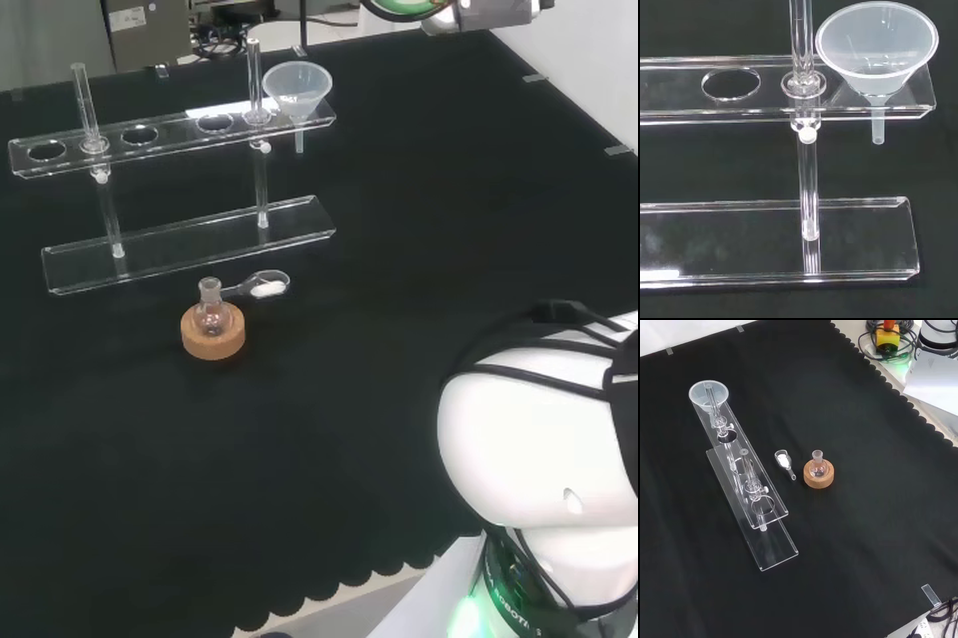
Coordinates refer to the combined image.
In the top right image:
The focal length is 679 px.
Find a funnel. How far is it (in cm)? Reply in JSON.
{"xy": [877, 55], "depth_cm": 53.1}
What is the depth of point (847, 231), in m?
0.655
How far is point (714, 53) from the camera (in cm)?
88.9
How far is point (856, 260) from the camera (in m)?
0.628
